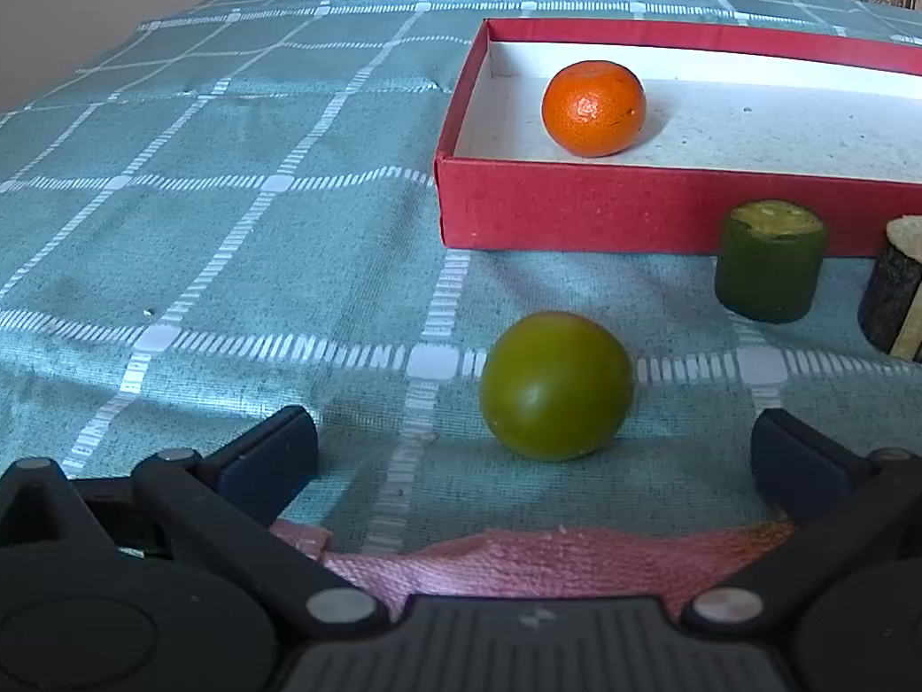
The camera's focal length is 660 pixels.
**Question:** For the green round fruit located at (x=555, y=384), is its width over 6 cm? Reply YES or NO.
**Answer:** NO

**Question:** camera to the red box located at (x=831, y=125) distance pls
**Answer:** roughly 32.1 cm

